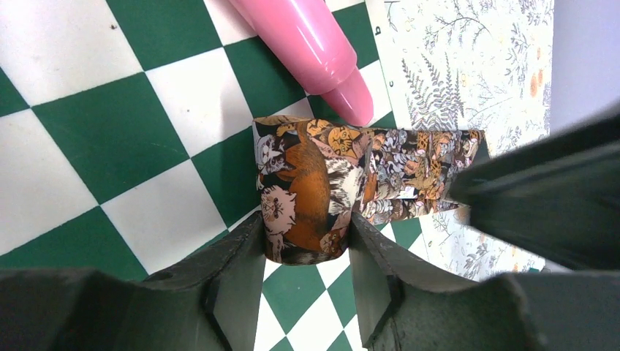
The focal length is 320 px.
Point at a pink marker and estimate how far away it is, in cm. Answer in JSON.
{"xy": [295, 25], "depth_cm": 13.2}
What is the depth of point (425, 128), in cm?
26.6
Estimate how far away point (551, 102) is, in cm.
57.2
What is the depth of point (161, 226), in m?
0.13
